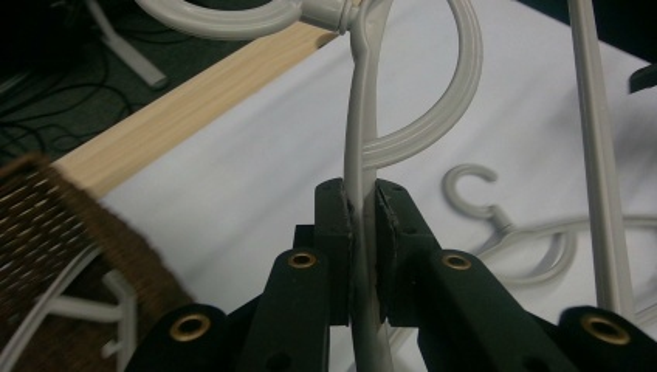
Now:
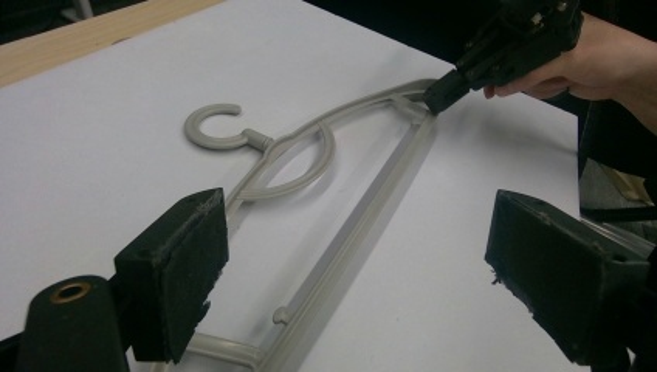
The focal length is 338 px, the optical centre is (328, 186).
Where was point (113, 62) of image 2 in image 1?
[324, 63]
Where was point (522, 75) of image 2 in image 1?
out of view
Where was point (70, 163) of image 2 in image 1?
[308, 152]
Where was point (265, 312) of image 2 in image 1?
hidden
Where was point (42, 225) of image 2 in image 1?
[300, 197]
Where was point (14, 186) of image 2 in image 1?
[280, 167]
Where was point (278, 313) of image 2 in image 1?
hidden
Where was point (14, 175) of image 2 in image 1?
[279, 159]
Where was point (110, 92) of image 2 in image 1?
[326, 91]
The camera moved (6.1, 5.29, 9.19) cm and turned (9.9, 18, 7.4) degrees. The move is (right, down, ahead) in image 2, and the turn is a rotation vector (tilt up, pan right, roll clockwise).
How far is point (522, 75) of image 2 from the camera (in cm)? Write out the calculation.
In image 1: out of view, so can't triangulate
Depth by eye: about 29.1 cm
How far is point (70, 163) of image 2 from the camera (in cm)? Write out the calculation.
In image 1: (308, 152)
Lens distortion: small
Without the rotation = (308, 152) rotated by (-9.9, -18, -7.4) degrees = (195, 221)
Disparity in x = 195 - 70 = 125 px
Pixels from centre = 195 - 328 = -133 px
Depth = (focal length * move right - pixels from centre * move ahead) / disparity = (338 * 6.1 - (-133) * 9.19) / 125 = (2061.8 - (-1222.27)) / 125 = 3284.07 / 125 = 26.3 cm
